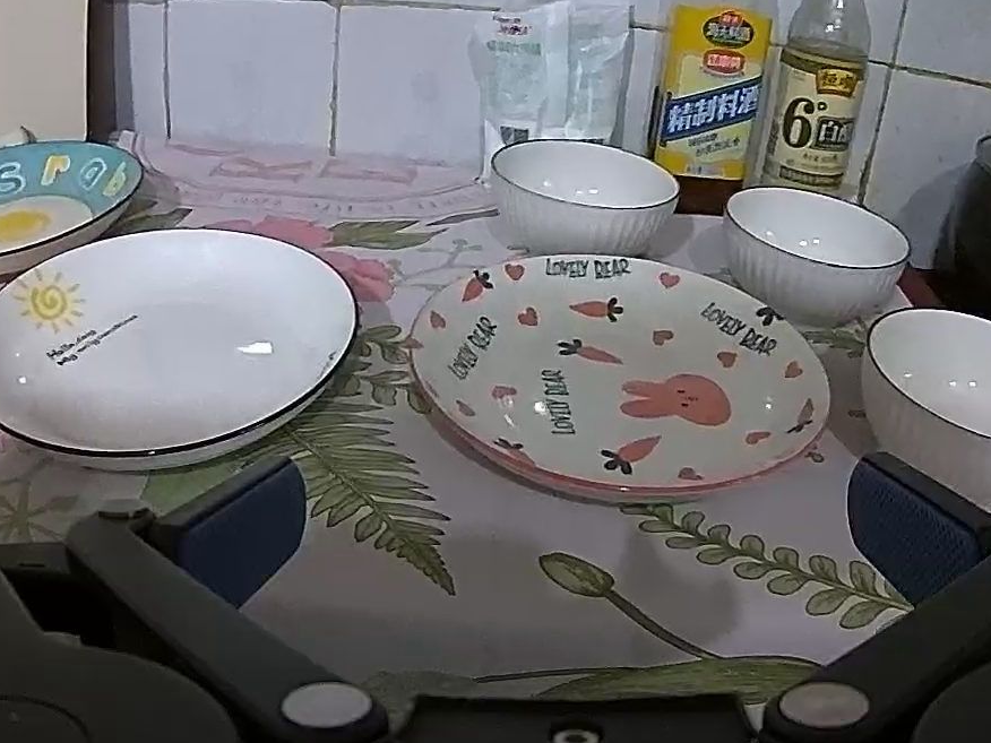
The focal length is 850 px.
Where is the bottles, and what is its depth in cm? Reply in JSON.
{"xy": [752, 55], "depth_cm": 59.9}
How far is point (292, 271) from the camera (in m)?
0.440
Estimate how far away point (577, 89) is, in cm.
63.2
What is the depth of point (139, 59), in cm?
63.8
